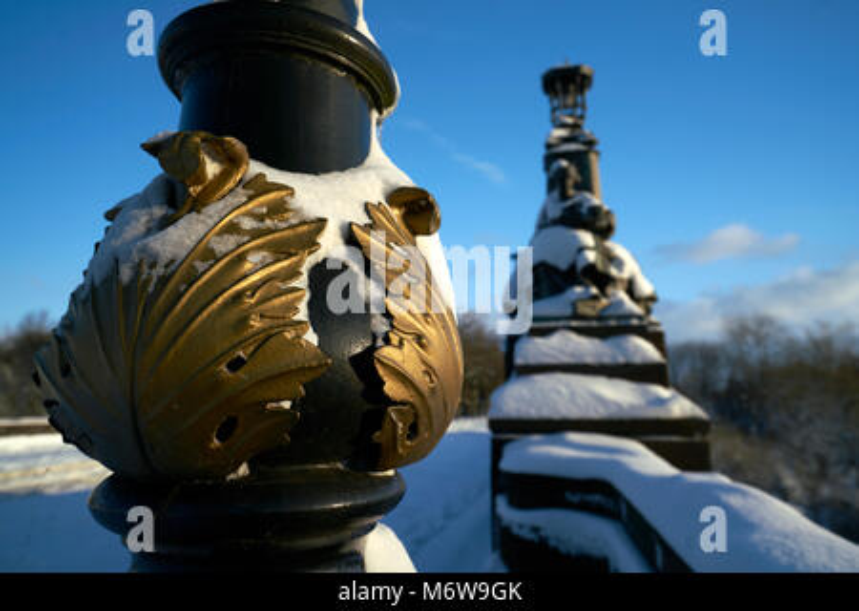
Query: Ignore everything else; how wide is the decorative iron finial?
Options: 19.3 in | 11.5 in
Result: 19.3 in
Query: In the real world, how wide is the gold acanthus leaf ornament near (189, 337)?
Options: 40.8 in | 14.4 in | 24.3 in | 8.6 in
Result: 8.6 in
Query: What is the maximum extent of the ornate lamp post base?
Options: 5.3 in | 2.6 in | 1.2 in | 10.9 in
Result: 10.9 in
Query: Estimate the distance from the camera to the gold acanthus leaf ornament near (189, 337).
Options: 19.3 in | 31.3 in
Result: 19.3 in
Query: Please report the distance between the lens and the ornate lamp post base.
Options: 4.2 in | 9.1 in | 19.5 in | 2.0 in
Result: 19.5 in
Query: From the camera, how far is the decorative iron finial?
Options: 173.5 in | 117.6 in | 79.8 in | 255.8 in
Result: 173.5 in
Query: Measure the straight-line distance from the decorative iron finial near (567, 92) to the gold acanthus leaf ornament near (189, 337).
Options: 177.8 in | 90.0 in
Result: 177.8 in
